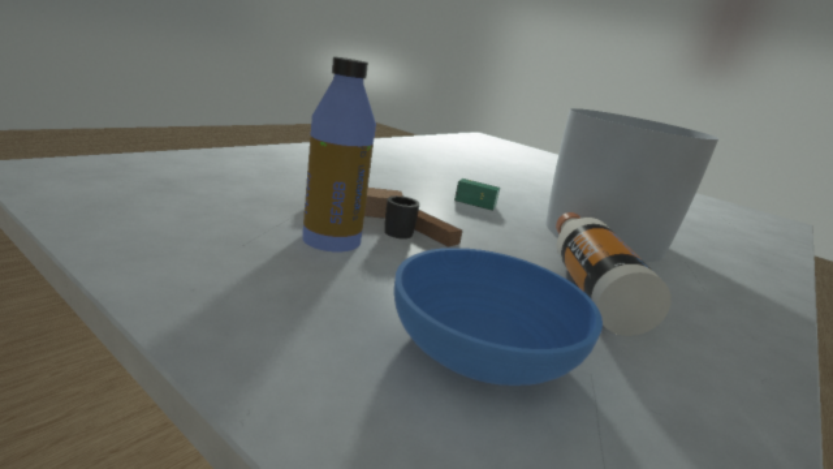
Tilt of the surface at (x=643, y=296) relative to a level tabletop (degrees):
90
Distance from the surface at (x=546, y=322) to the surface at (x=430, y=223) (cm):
19
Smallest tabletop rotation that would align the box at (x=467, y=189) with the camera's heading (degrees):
73
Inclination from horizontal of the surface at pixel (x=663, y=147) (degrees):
90
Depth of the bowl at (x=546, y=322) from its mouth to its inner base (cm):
4
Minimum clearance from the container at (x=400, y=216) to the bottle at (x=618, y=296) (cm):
15
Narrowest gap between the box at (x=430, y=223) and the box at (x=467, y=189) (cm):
12
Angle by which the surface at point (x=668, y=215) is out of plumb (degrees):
4
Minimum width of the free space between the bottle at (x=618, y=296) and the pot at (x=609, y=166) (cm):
1
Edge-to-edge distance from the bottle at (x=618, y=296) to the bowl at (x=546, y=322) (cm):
3
